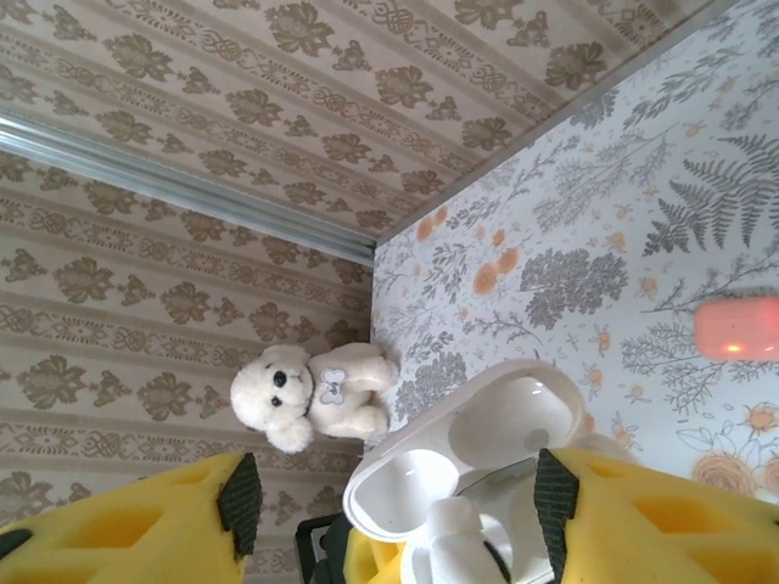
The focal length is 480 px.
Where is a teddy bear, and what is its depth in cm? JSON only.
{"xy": [290, 394], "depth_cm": 64.2}
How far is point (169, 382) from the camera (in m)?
0.676
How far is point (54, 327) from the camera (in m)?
0.617
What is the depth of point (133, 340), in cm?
66.5
